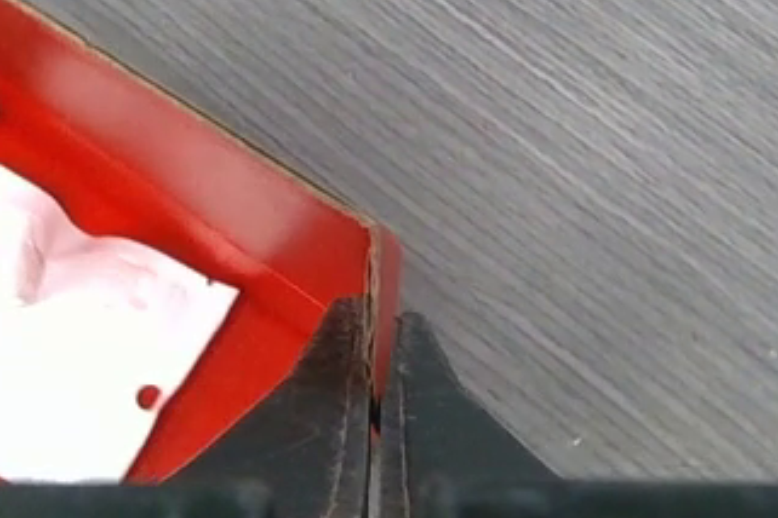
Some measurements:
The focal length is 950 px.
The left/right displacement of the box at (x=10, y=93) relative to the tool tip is 8.6 centimeters to the left.
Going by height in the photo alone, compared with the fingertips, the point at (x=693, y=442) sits lower.
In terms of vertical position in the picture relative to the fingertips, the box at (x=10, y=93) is further up.
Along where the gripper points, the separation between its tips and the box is 8.0 centimeters.
